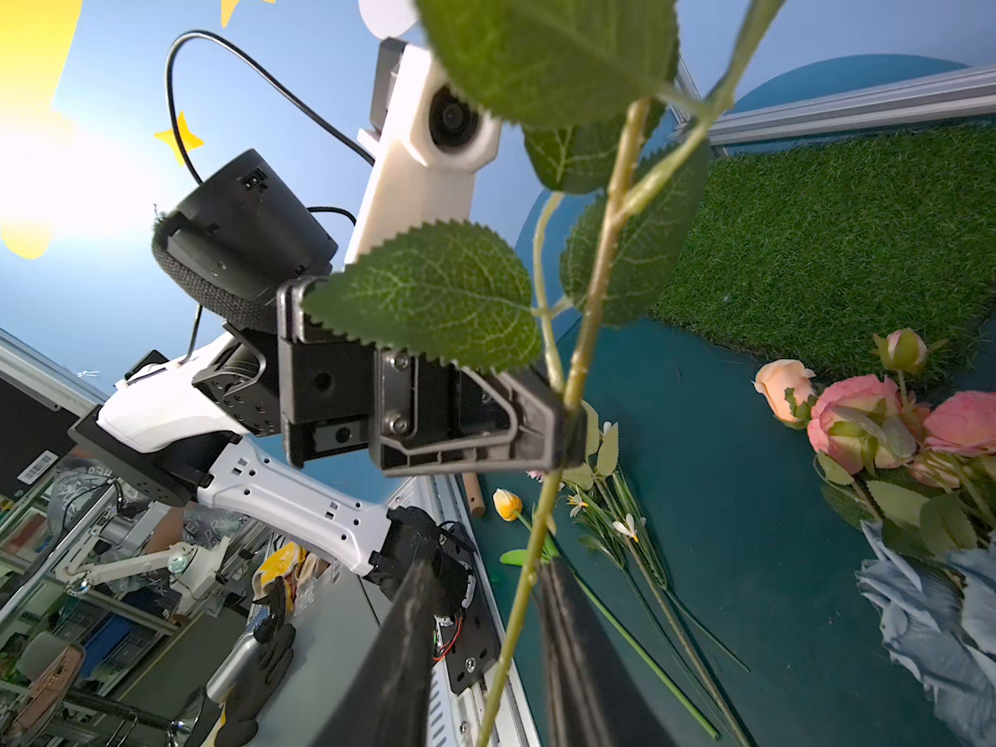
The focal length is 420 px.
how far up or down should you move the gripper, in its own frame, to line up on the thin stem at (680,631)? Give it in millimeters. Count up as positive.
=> -264
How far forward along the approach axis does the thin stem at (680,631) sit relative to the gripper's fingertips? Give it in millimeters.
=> 155
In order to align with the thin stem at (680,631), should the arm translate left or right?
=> right
